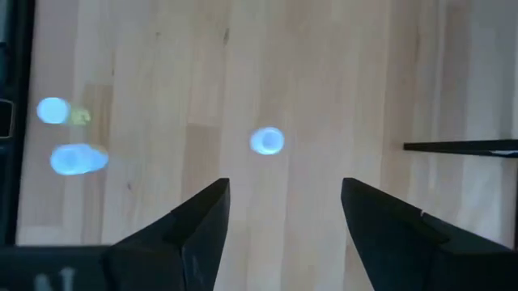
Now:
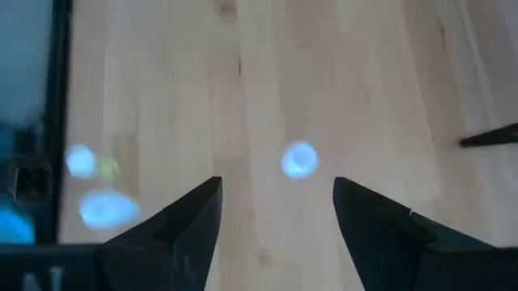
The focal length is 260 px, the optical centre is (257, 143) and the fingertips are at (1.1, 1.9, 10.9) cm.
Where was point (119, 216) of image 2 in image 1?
[88, 165]
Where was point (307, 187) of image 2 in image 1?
[270, 164]
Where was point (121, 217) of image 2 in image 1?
[91, 165]
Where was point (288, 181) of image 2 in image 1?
[254, 157]
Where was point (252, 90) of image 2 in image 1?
[235, 63]
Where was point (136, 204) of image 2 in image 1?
[106, 155]
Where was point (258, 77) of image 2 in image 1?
[242, 51]
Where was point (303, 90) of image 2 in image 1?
[282, 73]
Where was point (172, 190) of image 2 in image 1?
[143, 148]
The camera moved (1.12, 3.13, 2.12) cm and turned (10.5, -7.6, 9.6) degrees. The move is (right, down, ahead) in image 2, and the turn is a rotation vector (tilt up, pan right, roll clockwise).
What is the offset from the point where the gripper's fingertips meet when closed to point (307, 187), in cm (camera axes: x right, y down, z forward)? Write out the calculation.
Same point in image 1: (270, 164)
Lens distortion: small
Without the rotation = (270, 164) rotated by (-10.5, 7.6, -9.6) degrees = (314, 208)
Disparity in y = 208 − 187 = 21 px
Pixels from centre = 208 − 143 = 65 px
Depth = (focal length × move down − pixels from centre × move ahead) ÷ disparity = (260 × 3.13 − 65 × 2.12) ÷ 21 = (813.8 − 137.8) ÷ 21 = 676 ÷ 21 = 32.2 cm
Right of the camera = (x − centre x) × depth ÷ focal length = (307 − 257) × 32.2 ÷ 260 = 6.2 cm
Down from the camera = (y − centre y) × depth ÷ focal length = (187 − 143) × 32.2 ÷ 260 = 5.4 cm
Offset = (right, down, depth) − fingertips = (6.2, 5.4, 32.2) − (1.1, 1.9, 10.9) = (5.1, 3.5, 21.3) cm
Between the fingers? no
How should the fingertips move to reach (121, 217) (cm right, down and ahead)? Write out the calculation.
Same point in image 1: (91, 165)
Lens distortion: small
Without the rotation = (91, 165) rotated by (-10.5, 7.6, -9.6) degrees = (140, 235)
Disparity in x = 140 − 121 = 19 px
Pixels from centre = 140 − 257 = -117 px
Depth = (focal length × move right − pixels from centre × move ahead) ÷ disparity = (260 × 1.12 − (-117) × 2.12) ÷ 19 = (291.2 − (-248.04)) ÷ 19 = 539.24 ÷ 19 = 28.4 cm
Right of the camera ≈ -15.0 cm
Down from the camera ≈ 8.2 cm
Offset = (right, down, depth) − fingertips = (-15.0, 8.2, 28.4) − (1.1, 1.9, 10.9) = (-16.1, 6.3, 17.5) cm
Between the fingers? no
